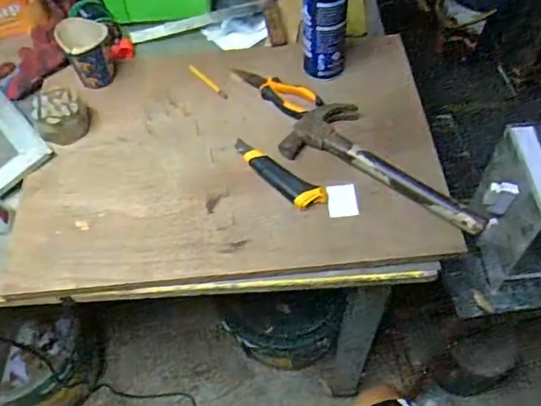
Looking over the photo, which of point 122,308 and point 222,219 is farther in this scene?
point 122,308

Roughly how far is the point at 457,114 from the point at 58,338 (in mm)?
1056

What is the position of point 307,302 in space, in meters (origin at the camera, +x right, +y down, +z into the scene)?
(0.081, 0.221, 1.213)

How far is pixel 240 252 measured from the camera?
0.723 meters

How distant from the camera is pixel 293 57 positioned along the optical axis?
90.2 cm

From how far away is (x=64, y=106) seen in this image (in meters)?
0.802

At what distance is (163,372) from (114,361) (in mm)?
124

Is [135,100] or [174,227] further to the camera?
[135,100]

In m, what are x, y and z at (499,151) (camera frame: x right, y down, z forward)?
(0.341, -0.076, 0.814)

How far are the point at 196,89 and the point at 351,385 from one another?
0.735 metres

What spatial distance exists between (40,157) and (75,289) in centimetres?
21.4

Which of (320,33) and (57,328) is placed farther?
(57,328)

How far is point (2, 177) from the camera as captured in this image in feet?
2.495

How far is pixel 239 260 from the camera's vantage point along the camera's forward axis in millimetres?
722

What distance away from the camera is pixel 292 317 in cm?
125.3

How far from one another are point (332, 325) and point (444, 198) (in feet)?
1.768

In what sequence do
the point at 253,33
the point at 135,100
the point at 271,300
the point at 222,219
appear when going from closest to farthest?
the point at 222,219 → the point at 135,100 → the point at 253,33 → the point at 271,300

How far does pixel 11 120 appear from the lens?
844 millimetres

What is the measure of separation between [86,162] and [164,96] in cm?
16.3

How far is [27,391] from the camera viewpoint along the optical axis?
4.341 ft

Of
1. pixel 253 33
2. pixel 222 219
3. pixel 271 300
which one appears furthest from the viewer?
pixel 271 300

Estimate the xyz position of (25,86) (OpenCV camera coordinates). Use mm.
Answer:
(-405, -193, 904)

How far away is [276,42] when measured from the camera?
3.003ft
